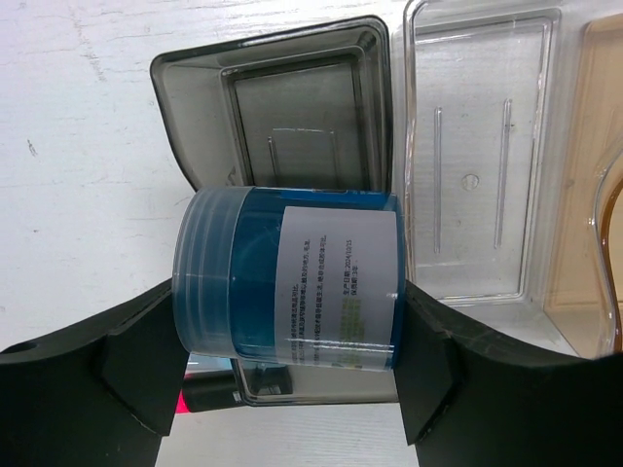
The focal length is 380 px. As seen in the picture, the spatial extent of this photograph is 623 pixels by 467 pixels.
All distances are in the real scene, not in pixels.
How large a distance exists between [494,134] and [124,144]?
0.193 meters

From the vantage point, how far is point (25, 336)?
0.275m

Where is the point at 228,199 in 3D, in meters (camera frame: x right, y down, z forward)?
(-0.025, -0.012, 0.127)

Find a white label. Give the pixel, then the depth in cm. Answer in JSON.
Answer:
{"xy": [293, 282], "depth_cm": 11.1}

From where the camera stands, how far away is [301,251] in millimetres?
113

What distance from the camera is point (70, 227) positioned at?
233 millimetres

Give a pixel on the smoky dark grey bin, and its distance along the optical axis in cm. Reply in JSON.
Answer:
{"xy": [283, 97], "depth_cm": 18.8}

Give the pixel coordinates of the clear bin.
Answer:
(477, 146)

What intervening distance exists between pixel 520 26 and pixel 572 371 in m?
0.177

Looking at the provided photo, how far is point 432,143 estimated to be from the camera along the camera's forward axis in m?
0.191

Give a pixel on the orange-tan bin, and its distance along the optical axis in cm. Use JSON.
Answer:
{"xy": [594, 195], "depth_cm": 19.3}

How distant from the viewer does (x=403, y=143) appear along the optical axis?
0.629 ft

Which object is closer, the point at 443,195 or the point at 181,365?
the point at 181,365

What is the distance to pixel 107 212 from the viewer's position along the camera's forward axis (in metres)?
0.227

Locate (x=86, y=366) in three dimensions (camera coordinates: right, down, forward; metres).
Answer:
(-0.043, 0.025, 0.074)

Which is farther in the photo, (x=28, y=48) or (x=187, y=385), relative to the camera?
(x=187, y=385)

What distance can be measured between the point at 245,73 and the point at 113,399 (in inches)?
6.05

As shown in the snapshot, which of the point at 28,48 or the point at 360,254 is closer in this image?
the point at 360,254

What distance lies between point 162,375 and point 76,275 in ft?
0.571

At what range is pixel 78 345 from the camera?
0.246ft

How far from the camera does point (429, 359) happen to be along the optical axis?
93 mm
